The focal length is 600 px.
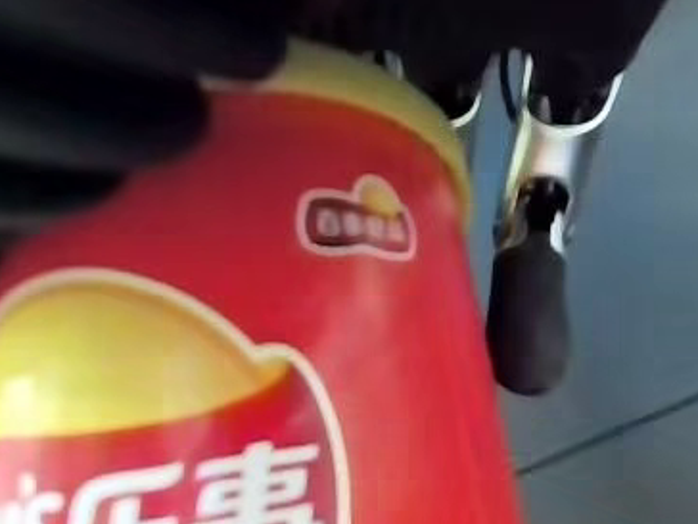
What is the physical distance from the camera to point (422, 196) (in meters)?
0.074

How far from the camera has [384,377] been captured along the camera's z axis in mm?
64

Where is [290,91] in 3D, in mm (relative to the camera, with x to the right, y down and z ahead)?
(-6, -18, 68)

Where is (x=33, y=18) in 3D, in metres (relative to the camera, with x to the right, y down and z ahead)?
(-0.023, -0.017, 0.048)

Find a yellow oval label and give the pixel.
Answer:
(238, 500)

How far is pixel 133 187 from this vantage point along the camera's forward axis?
0.208 feet

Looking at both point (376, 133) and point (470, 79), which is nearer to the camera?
point (376, 133)

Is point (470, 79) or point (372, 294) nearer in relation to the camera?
point (372, 294)

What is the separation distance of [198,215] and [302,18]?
0.024 metres

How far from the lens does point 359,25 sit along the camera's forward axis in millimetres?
74

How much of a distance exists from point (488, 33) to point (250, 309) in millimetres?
44

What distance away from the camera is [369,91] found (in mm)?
73

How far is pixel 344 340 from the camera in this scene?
0.063 metres

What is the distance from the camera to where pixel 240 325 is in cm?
6.1

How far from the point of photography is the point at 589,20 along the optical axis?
76 millimetres
